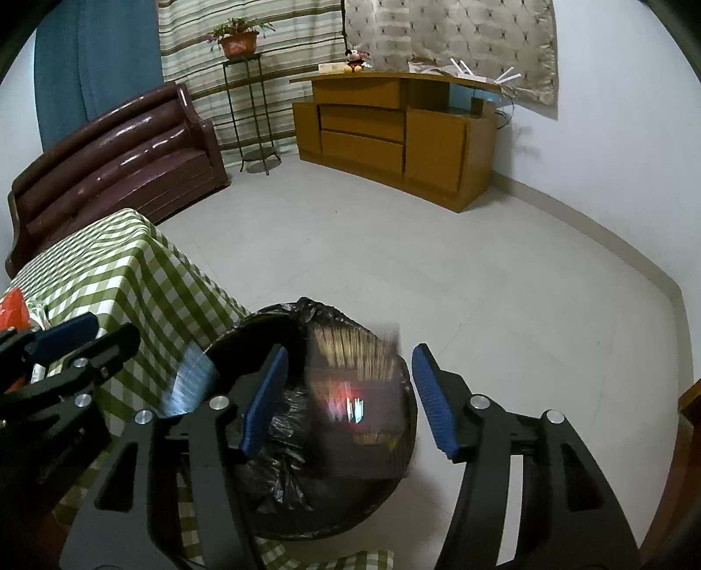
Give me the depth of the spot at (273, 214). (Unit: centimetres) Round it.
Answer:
It's roughly 131 cm from the lens.
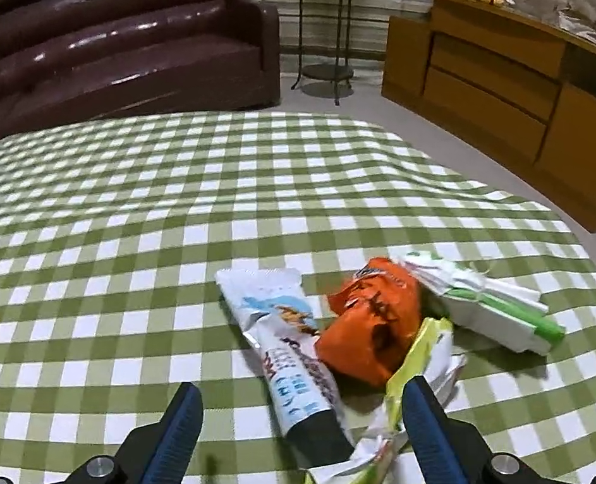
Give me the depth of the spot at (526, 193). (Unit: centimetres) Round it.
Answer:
It's roughly 130 cm from the lens.
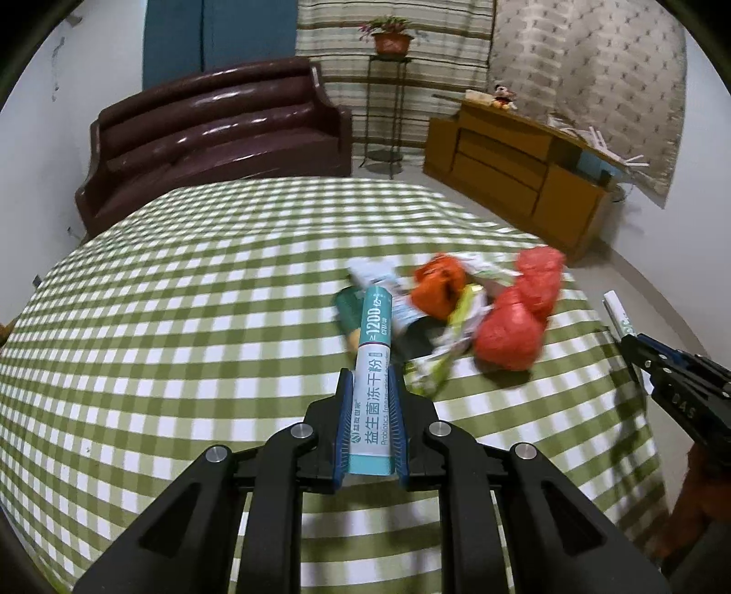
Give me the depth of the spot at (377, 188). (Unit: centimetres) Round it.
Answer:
It's roughly 39 cm from the lens.
